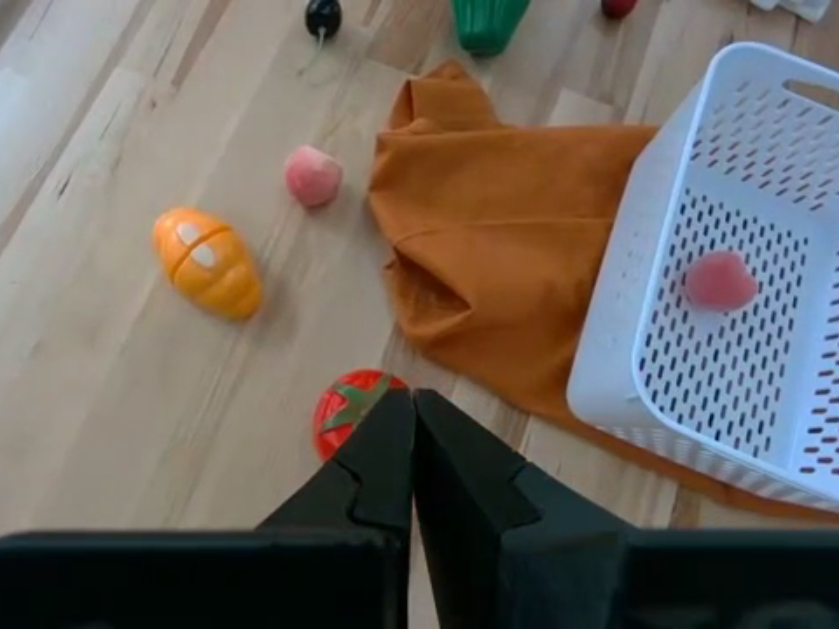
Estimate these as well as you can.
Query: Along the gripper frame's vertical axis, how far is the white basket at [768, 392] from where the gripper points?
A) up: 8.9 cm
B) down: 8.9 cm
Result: B) down: 8.9 cm
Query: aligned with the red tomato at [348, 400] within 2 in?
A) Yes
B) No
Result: B) No
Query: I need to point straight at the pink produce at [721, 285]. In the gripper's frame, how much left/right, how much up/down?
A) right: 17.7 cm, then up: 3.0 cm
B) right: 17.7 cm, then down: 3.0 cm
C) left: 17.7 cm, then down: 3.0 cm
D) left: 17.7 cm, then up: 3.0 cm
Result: B) right: 17.7 cm, then down: 3.0 cm
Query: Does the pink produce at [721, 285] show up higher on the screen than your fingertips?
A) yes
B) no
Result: A) yes
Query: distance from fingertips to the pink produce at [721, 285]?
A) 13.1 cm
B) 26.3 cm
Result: B) 26.3 cm
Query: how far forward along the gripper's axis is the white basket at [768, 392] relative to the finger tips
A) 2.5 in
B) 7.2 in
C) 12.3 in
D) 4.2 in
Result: B) 7.2 in
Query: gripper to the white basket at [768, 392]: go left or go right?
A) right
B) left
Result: A) right
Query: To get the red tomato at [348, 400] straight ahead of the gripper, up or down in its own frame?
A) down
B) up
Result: A) down
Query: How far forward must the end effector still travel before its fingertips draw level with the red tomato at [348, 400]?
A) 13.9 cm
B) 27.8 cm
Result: A) 13.9 cm
